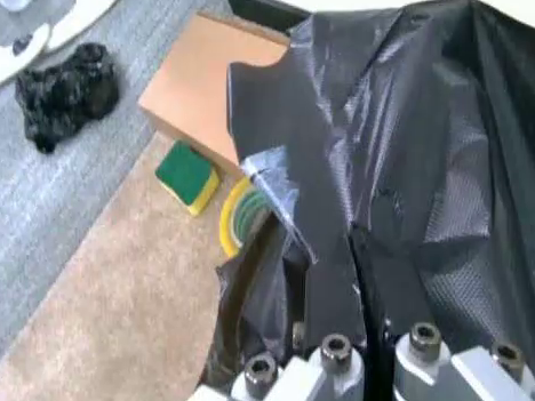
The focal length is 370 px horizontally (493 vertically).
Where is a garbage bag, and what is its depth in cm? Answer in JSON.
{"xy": [70, 94], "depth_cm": 77.2}
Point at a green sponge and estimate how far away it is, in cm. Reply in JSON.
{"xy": [186, 175], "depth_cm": 63.4}
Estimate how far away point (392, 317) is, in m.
0.095
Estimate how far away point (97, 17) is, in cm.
95.0
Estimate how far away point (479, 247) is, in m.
0.125
